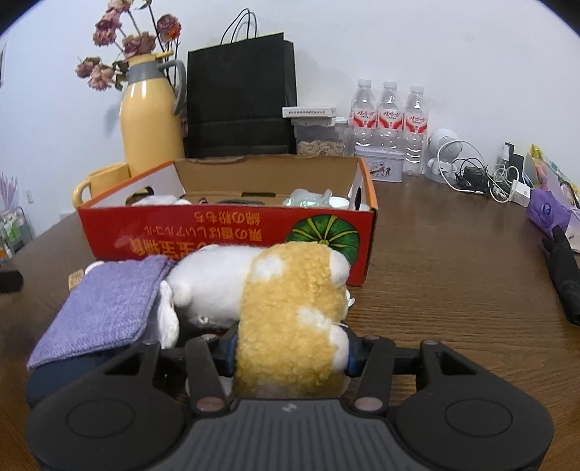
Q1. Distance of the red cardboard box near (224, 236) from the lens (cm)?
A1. Looks like 22.0cm.

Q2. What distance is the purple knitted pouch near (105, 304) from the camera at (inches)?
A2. About 5.1in.

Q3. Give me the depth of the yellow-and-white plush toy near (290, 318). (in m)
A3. The depth is 0.105m.

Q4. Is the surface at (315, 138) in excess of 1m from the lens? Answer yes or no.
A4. no

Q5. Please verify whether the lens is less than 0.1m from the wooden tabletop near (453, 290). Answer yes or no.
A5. no

